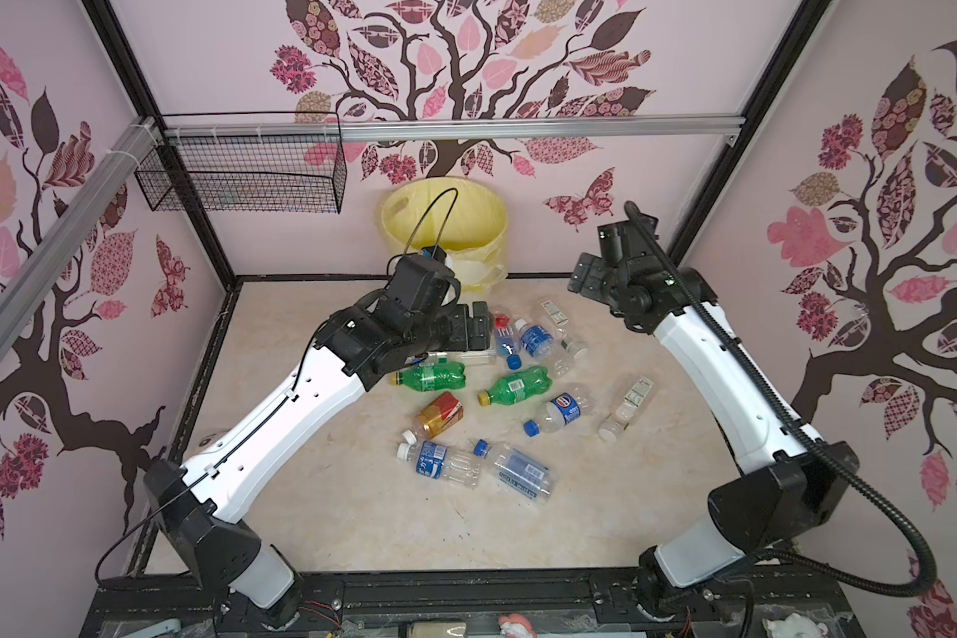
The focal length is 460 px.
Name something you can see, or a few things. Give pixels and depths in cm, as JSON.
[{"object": "black wire basket", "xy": [288, 152], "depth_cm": 94.3}, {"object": "white plush toy", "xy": [799, 630], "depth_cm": 70.5}, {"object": "pink white small toy", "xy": [517, 627], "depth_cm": 68.4}]
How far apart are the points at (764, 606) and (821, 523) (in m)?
0.414
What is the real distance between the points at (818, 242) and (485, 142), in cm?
64.0
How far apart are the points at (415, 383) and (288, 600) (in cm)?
45.4
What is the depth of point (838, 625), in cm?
73.2
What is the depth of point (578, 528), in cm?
83.2
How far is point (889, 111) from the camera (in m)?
0.674
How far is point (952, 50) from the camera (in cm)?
59.6
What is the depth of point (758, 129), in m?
0.933
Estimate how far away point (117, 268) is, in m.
0.834
